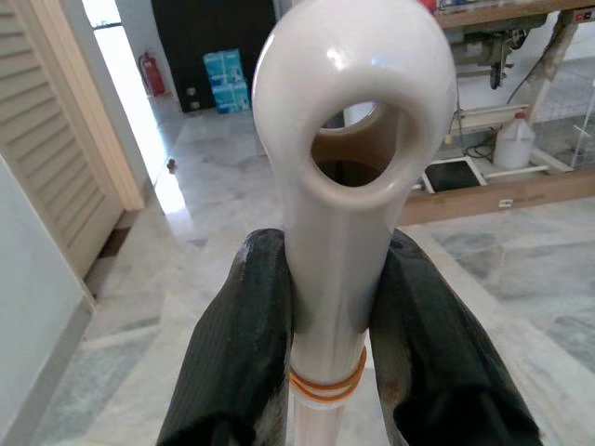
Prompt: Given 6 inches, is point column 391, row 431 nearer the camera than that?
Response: yes

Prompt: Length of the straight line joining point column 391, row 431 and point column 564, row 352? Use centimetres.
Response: 114.0 centimetres

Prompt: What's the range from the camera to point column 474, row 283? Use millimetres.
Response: 1187 millimetres

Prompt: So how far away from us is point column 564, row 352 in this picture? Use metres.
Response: 0.959 metres

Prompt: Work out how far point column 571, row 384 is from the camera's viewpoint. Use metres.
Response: 0.894 metres

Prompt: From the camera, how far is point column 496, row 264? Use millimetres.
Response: 1247 millimetres

